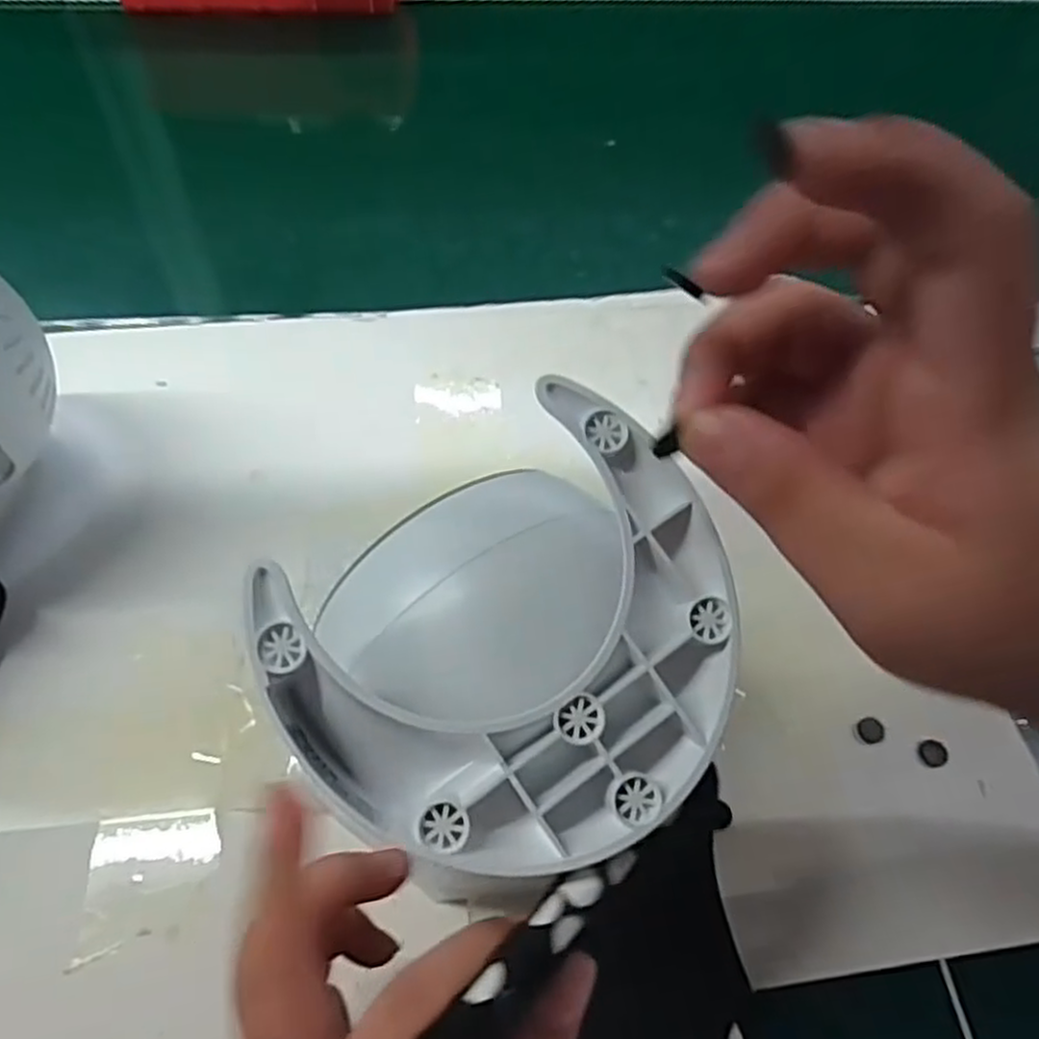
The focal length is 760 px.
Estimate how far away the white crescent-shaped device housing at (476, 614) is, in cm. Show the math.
Edges: (315, 790), (715, 525)
Real size ≈ 13.0 cm
Size in pixels = √((715 - 315)² + (790 - 525)²) = 480 px
Depth = focal length · real size / size in pixels = 760 · 13.0 / 480 = 20.6 cm
